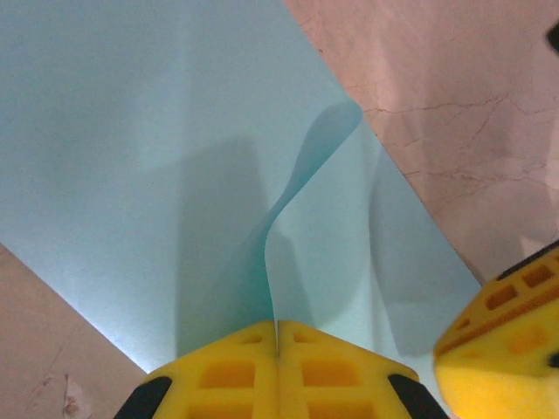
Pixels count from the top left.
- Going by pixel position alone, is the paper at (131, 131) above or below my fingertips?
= above
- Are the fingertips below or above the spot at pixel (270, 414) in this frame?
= above
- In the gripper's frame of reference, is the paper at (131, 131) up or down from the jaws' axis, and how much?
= up: 5.3 cm
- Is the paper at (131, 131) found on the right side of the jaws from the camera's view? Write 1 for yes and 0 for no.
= 0
